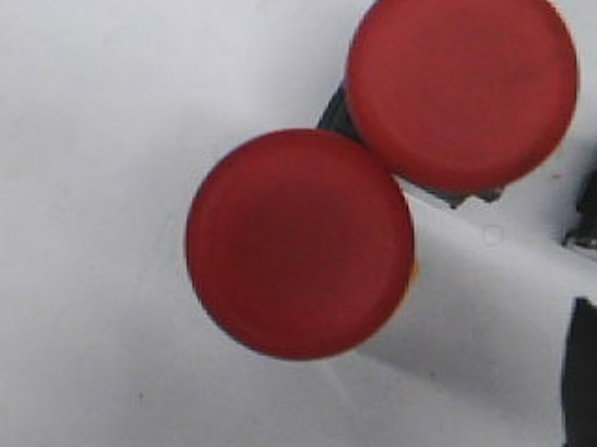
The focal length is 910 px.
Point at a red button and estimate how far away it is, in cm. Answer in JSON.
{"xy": [299, 230], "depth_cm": 15.4}
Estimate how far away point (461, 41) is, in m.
0.15
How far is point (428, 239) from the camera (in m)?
0.23
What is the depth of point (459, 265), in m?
0.23
